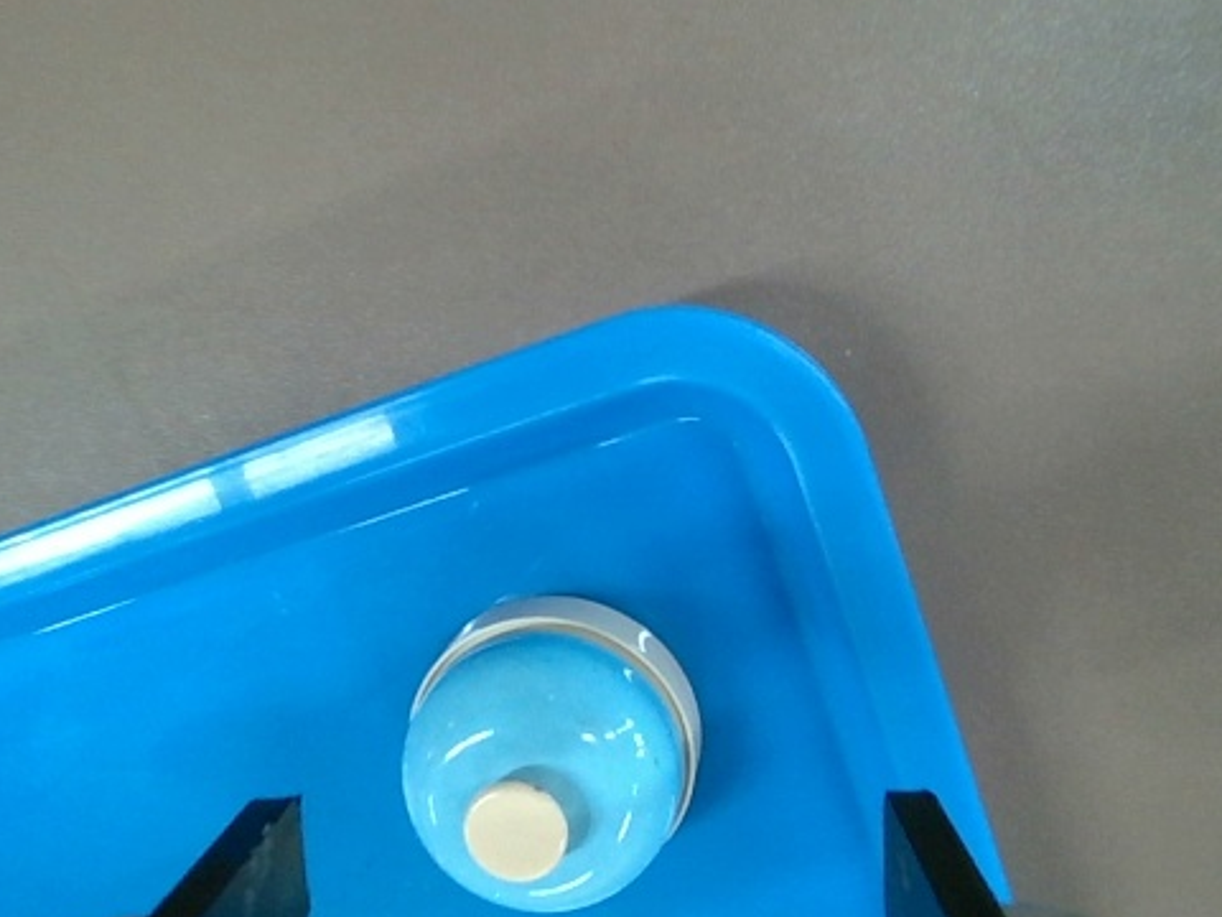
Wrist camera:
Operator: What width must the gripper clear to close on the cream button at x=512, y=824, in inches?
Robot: 0.8
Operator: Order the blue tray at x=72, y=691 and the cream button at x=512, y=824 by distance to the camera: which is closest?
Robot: cream button
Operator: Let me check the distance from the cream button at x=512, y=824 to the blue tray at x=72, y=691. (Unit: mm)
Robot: 128
